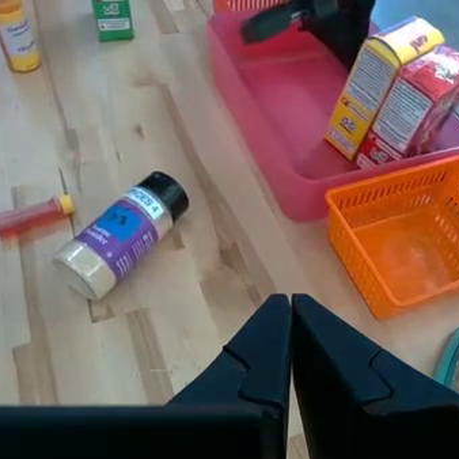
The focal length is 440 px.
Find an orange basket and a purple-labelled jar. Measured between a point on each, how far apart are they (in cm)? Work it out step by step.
Orange basket: pixel (427, 230), depth ≈ 42.3 cm
Purple-labelled jar: pixel (110, 246), depth ≈ 32.5 cm
Offset across the image ≈ 27.2 cm
Depth offset = 42.3 − 32.5 = 9.8 cm
Distance = √(offset across the image² + depth offset²) = √(27.2² + 9.8²) = 28.9 cm
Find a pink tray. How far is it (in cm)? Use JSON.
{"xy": [281, 75], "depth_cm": 53.7}
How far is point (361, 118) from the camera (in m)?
0.419
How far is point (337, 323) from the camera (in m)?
0.086
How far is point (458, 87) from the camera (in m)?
0.361
